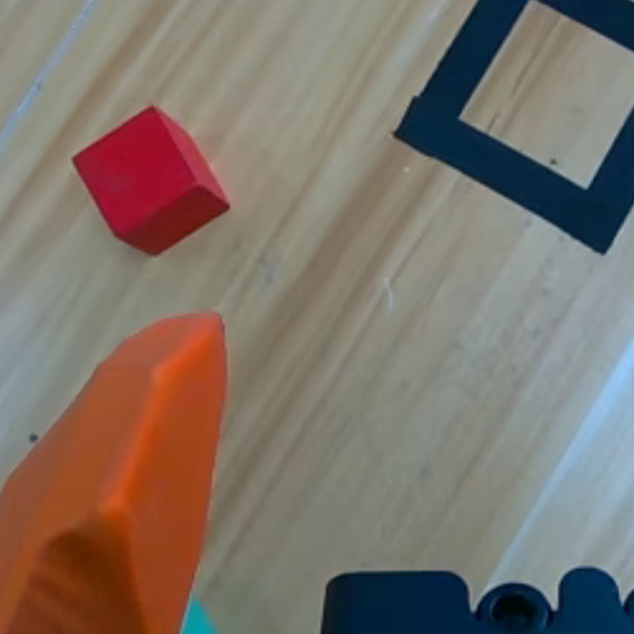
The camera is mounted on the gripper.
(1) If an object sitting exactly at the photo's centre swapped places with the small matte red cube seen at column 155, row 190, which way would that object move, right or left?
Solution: left
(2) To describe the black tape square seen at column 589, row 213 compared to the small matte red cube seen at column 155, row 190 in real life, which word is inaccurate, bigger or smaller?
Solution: smaller
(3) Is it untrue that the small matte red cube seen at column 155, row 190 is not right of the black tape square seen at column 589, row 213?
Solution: no
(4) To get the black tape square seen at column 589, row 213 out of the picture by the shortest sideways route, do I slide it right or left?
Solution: right
